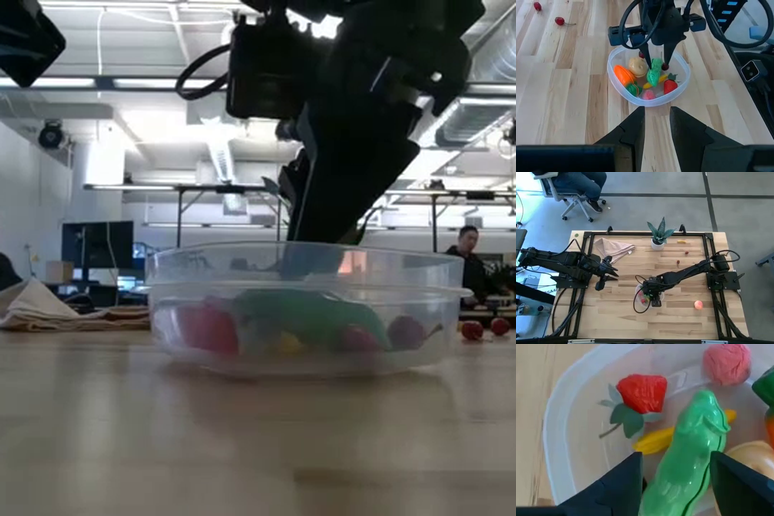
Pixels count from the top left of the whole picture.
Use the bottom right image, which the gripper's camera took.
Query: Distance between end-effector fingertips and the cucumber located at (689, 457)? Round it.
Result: Looks like 1 centimetre.
